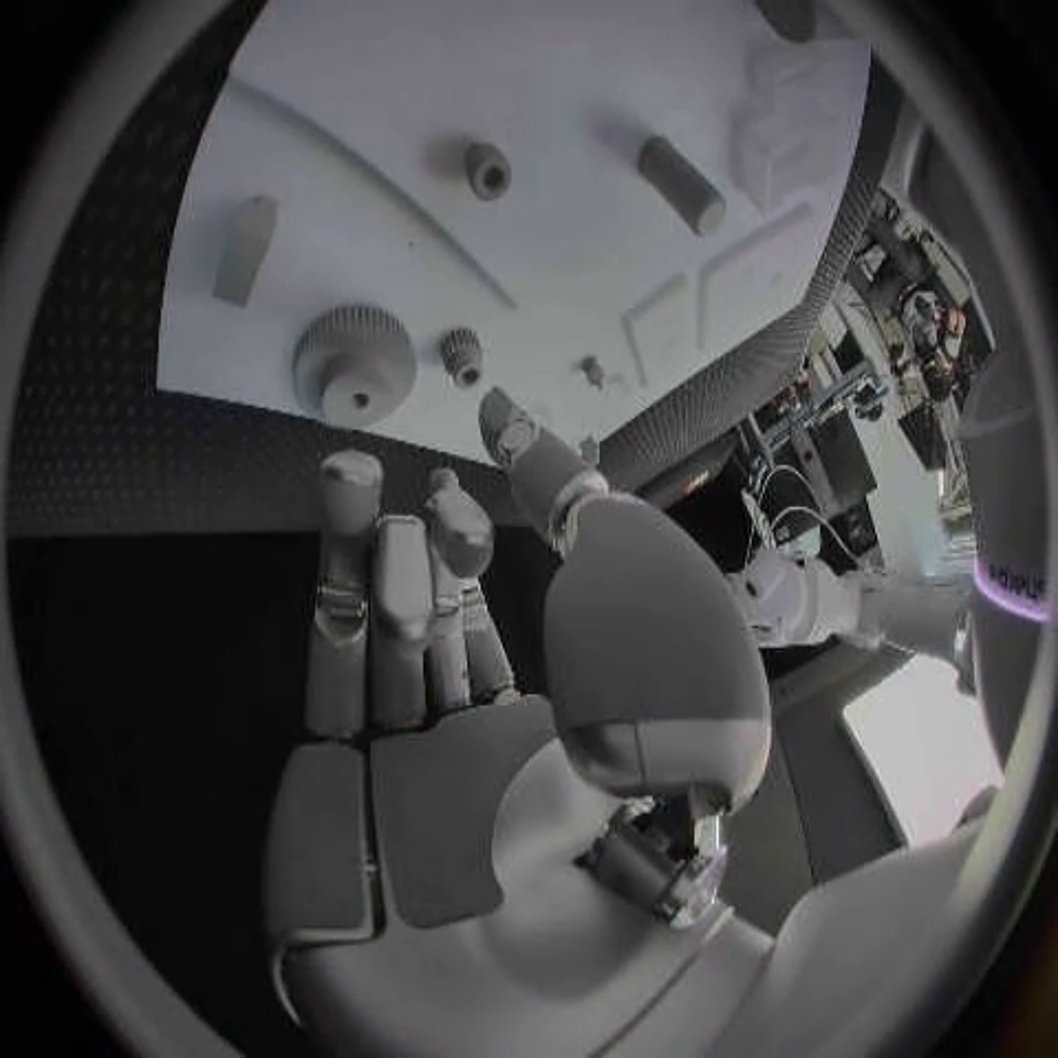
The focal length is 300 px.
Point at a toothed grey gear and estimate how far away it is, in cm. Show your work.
Location: (353, 364)
Edges: (354, 305), (354, 428)
Size in pixels = 428 - 305 = 123 px
Actual size ≈ 4.9 cm
Depth = focal length × actual size / size in pixels = 300 × 4.9 / 123 = 12.0 cm
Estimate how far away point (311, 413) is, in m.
0.140
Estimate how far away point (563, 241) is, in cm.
11.4
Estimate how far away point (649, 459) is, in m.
0.560
